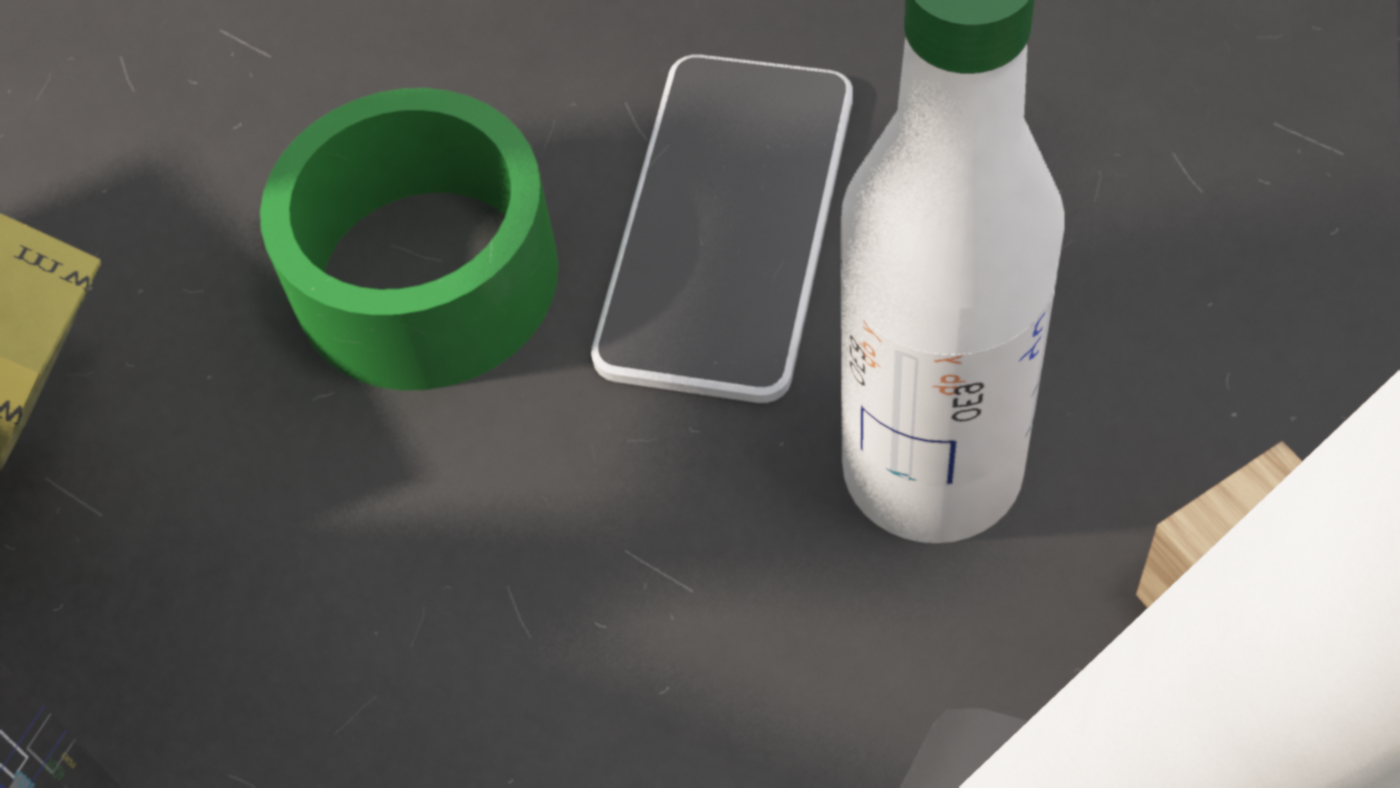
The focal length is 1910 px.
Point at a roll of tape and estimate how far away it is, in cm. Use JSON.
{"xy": [384, 170], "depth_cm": 69.3}
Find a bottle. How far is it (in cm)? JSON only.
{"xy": [948, 280], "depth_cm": 49.8}
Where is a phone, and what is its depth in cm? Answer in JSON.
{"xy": [725, 230], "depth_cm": 68.1}
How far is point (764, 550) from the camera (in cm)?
62.4
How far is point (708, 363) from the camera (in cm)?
65.3
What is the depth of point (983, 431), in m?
0.56
